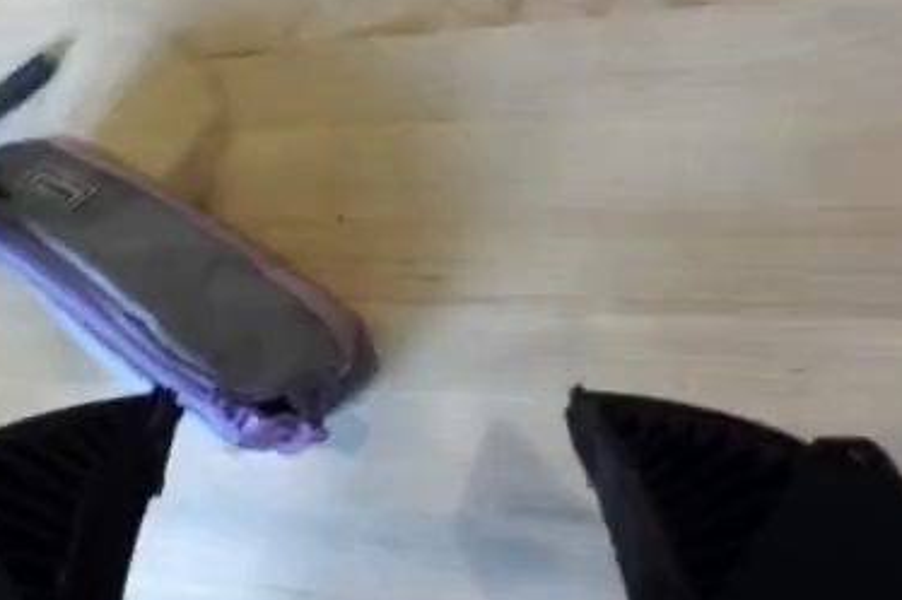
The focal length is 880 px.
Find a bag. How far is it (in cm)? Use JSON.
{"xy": [170, 295], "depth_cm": 36.4}
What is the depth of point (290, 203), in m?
0.444
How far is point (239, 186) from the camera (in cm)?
45.6
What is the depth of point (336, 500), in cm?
41.3
